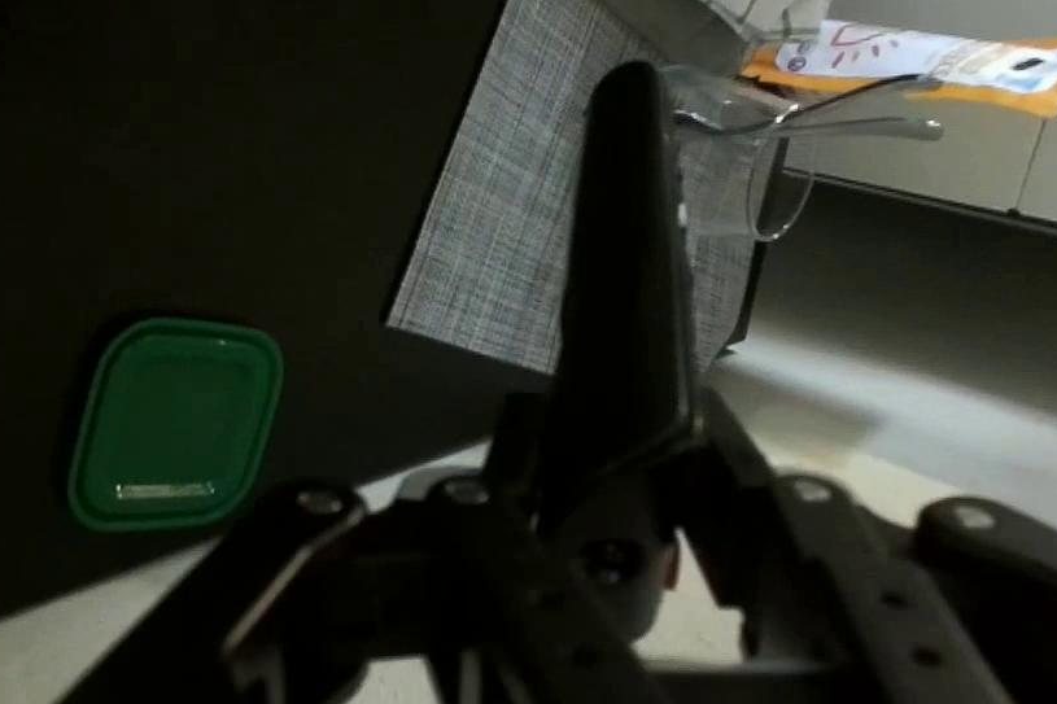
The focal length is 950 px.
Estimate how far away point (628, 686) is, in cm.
8.4
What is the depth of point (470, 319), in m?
0.515
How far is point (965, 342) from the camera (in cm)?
79.5
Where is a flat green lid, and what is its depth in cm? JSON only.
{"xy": [175, 427], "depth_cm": 39.4}
